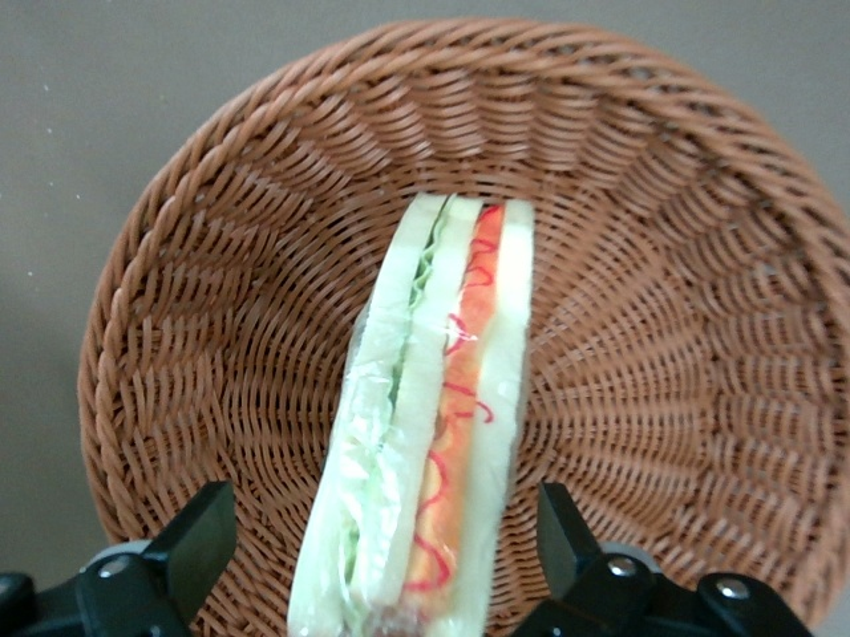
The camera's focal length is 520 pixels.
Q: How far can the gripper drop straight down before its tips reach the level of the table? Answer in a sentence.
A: The tips are 8.2 centimetres up.
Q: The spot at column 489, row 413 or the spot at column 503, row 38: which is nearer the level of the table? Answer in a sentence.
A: The spot at column 503, row 38 is lower.
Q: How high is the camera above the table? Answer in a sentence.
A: It's 23.3 centimetres up.
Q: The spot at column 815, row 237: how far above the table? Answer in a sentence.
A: It's 6.0 centimetres up.
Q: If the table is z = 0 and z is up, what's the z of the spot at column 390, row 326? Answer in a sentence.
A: Its height is 7.8 centimetres.
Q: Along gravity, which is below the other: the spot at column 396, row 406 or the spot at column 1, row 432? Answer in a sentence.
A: The spot at column 1, row 432 is lower.
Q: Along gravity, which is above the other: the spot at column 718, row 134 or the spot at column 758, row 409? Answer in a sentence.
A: The spot at column 718, row 134 is higher.
